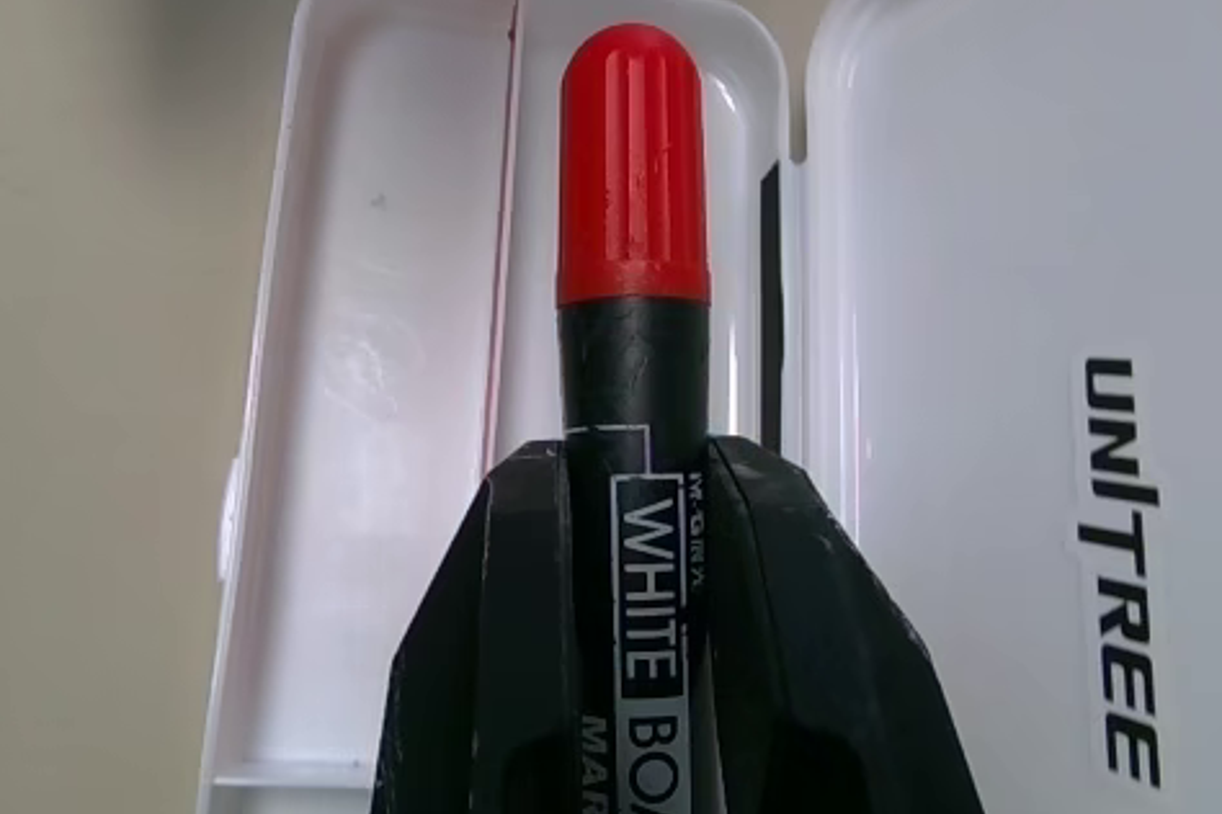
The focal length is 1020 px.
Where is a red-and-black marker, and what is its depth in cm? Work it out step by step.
Location: (632, 300)
Endpoints: (568, 461), (702, 461)
Span in the image = 702 - 568 = 134 px
Real span: about 1.5 cm
Distance = focal length * real span / span in the image = 1020 * 1.5 / 134 = 11.4 cm
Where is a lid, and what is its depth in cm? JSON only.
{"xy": [1096, 261], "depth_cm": 13.6}
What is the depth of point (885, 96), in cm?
17.1
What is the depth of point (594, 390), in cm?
11.2
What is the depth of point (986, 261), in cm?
15.1
